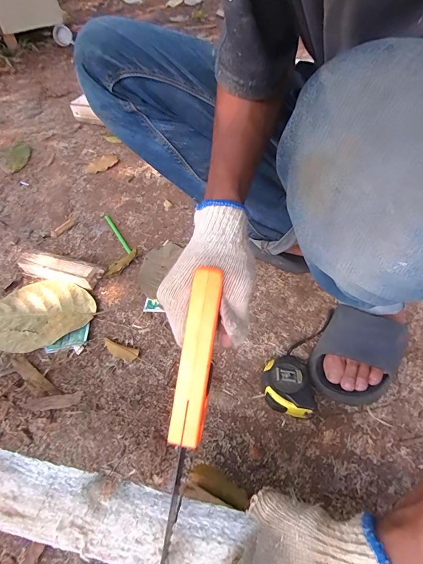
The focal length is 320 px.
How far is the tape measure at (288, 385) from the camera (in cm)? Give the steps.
Endpoints: (289, 354), (289, 415)
Physical span ≈ 8.8 cm
Span in the image = 415 - 354 = 61 px
Depth = focal length * physical span / span in the image = 320 * 8.8 / 61 = 46.2 cm
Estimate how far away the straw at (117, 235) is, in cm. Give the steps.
Endpoints: (105, 214), (130, 253)
Physical span ≈ 10.4 cm
Span in the image = sqrt((130 - 105)^2 + (253 - 214)^2) = 46 px
Depth = focal length * physical span / span in the image = 320 * 10.4 / 46 = 72.3 cm
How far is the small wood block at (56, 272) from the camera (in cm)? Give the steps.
Endpoints: (18, 258), (99, 278)
Physical span ≈ 16.7 cm
Span in the image = sqrt((99 - 18)^2 + (278 - 258)^2) = 83 px
Depth = focal length * physical span / span in the image = 320 * 16.7 / 83 = 64.4 cm
